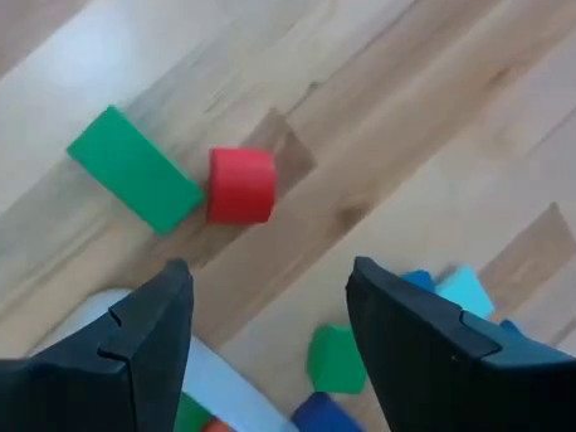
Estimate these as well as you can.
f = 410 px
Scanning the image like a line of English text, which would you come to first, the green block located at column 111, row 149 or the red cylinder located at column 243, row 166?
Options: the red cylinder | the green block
the green block
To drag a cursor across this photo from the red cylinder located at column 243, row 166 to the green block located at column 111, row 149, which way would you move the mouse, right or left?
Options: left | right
left
